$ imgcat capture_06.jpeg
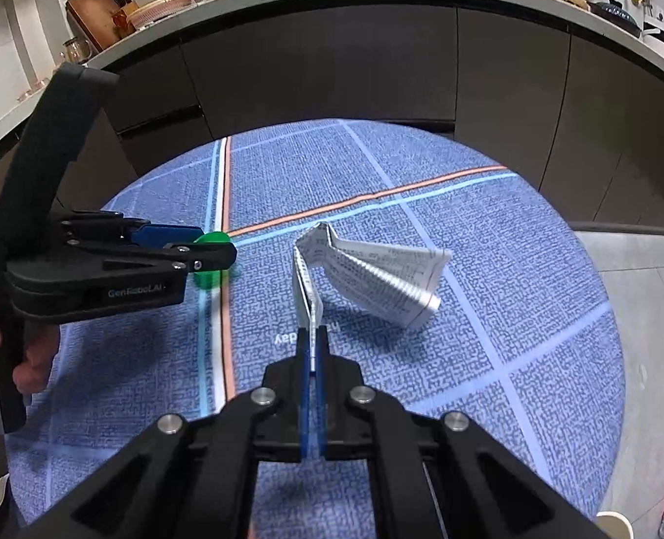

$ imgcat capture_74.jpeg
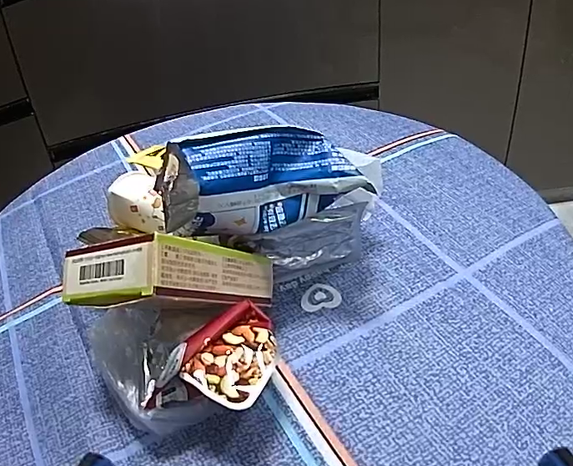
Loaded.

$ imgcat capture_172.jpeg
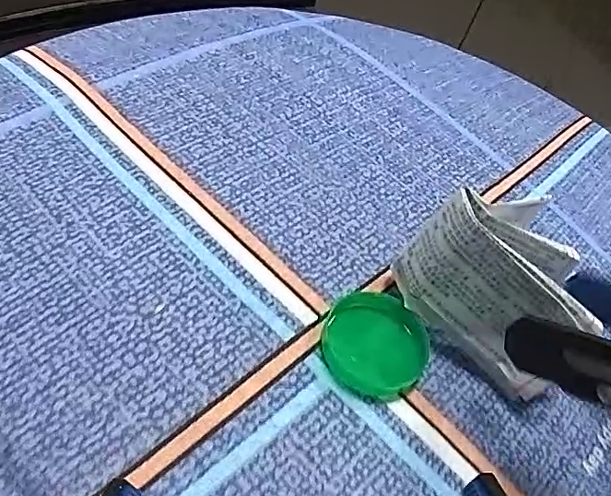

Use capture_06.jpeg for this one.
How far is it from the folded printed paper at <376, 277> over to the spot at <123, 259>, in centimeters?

Approx. 11.4 centimetres

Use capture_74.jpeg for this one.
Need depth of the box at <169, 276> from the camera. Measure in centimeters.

Approx. 24.8 centimetres

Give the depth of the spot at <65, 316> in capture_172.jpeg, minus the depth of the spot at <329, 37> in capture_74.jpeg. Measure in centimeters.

-76.1 centimetres

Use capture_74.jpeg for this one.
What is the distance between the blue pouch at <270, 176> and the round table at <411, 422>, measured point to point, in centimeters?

Approx. 16.5 centimetres

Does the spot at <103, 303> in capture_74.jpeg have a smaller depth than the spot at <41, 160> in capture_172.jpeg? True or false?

False

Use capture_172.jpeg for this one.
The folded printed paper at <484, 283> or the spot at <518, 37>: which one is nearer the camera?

The folded printed paper at <484, 283>

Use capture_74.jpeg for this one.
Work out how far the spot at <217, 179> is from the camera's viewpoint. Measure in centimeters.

Approx. 27.5 centimetres

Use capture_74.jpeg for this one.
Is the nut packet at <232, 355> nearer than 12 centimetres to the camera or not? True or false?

False

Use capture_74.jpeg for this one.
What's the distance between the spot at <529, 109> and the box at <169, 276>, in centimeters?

Approx. 110.9 centimetres

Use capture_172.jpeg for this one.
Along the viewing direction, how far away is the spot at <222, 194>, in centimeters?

Approx. 22.5 centimetres

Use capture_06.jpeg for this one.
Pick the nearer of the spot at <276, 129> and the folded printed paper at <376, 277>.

The folded printed paper at <376, 277>

